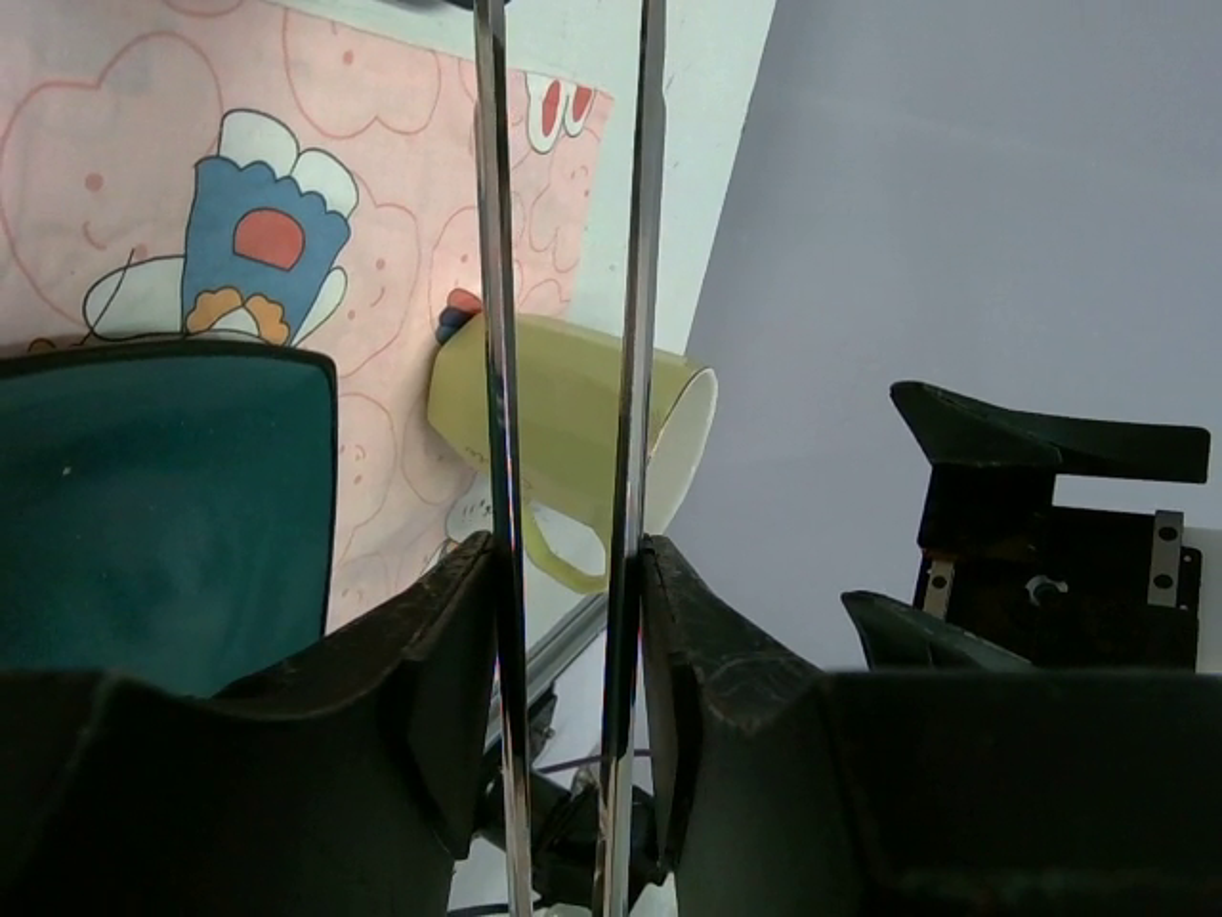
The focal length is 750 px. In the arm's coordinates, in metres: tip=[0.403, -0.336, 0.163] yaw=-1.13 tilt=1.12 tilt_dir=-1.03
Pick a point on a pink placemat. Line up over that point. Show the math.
Pink placemat: pixel (239, 167)
Spot straight below the gripper: (150, 383)
Gap right in the picture ≈ 0.059 m
Gap up in the picture ≈ 0.030 m
Picture right, in the arm's axes = (cos(yaw), sin(yaw)) = (cos(-1.13), sin(-1.13)) = (0.427, -0.904)
Picture up, in the arm's axes = (-sin(yaw), cos(yaw)) = (0.904, 0.427)
Move = gap right × picture right + gap up × picture up = 0.059 × (0.427, -0.904) + 0.030 × (0.904, 0.427) = (0.052, -0.041) m
New position = tip + move = (0.403, -0.336) + (0.052, -0.041) = (0.455, -0.377) m
Length of the move = √(0.052² + (-0.041)²) = 0.066 m
Lined up before moving (within 0.02 m)? 0.066 ≥ 0.02, so no
